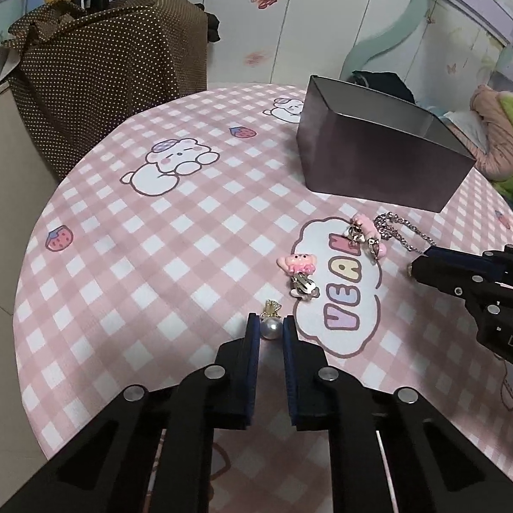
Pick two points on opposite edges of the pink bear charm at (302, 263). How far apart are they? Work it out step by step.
Actual span ≈ 2.3 cm
Edge pixels: (278, 265), (316, 263)
Apparent span = √((316 − 278)² + (265 − 263)²) = 38 px
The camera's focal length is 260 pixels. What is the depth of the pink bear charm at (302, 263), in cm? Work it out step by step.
Distance from the camera = focal length × actual span ÷ apparent span = 260 × 2.3 ÷ 38 = 15.7 cm
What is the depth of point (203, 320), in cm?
12.6
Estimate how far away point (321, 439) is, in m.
0.10
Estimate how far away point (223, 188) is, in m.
0.18
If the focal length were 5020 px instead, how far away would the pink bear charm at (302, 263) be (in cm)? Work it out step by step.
Distance from the camera = focal length × actual span ÷ apparent span = 5020 × 2.3 ÷ 38 = 303.8 cm
